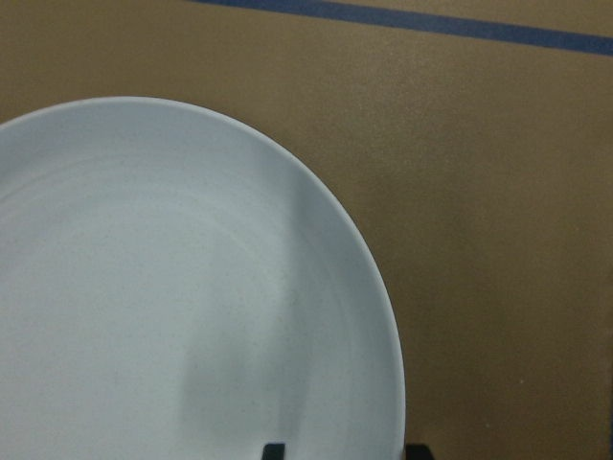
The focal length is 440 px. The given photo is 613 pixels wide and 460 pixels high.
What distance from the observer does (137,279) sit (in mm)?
190

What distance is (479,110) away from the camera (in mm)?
205

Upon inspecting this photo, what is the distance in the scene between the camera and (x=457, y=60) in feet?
0.694

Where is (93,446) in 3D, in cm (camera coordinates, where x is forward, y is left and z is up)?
(17.5, 8.5, -8.6)

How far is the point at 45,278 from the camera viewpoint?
190 millimetres

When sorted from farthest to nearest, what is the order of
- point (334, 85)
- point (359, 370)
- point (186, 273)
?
1. point (334, 85)
2. point (186, 273)
3. point (359, 370)

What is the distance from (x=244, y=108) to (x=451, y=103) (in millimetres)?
97

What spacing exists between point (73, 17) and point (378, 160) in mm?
175

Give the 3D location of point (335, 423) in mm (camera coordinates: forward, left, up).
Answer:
(170, -11, -74)

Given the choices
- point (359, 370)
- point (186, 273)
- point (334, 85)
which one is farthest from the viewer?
point (334, 85)

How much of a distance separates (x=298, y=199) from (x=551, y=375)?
4.83 inches

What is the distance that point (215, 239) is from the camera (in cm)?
19.2

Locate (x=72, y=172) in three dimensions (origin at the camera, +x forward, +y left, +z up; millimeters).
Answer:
(195, 104, 25)

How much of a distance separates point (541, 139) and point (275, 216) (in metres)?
0.125

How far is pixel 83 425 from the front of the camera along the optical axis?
0.581 ft

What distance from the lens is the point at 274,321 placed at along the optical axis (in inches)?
7.19

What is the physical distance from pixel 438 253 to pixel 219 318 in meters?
0.097

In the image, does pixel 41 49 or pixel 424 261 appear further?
pixel 41 49

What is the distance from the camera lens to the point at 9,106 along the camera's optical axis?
0.715ft

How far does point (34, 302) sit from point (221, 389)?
0.089m

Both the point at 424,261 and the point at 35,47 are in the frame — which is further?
the point at 35,47

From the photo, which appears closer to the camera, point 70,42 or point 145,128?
point 145,128

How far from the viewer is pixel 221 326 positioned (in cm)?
18.4
